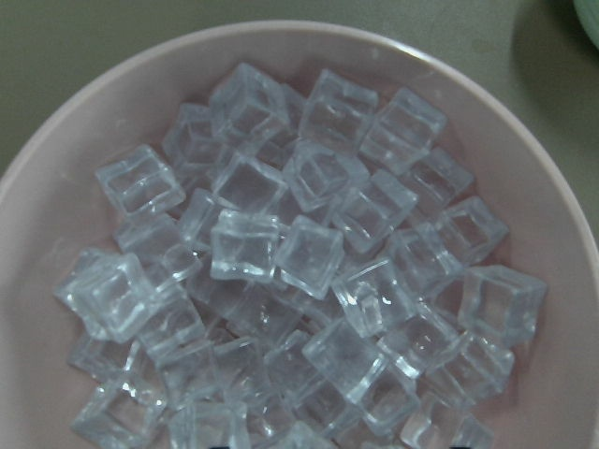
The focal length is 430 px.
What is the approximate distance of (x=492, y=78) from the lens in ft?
0.801

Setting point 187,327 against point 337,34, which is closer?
point 337,34

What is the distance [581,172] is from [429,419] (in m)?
0.163

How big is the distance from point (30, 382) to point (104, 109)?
3.92 inches

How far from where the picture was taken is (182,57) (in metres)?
0.146

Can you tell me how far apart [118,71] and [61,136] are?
28 millimetres

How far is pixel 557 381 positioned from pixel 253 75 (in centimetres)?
15.0

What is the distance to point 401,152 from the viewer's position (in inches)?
6.43

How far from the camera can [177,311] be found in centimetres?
17.2

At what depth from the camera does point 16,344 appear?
14.8 centimetres

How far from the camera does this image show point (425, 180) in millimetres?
166

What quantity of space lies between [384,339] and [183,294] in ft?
0.267

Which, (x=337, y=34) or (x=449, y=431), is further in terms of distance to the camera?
(x=449, y=431)

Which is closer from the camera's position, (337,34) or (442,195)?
(337,34)

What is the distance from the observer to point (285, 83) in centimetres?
16.3

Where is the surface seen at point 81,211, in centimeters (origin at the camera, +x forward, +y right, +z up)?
(16.4, -8.3, 0.4)

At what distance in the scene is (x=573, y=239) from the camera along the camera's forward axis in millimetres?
137

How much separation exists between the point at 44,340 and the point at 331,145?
129mm

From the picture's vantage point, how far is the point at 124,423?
165 millimetres

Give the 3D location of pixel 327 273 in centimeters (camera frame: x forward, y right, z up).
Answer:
(16.8, 1.0, -2.0)

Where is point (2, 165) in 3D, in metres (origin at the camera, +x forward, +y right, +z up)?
(0.236, -0.163, 0.032)
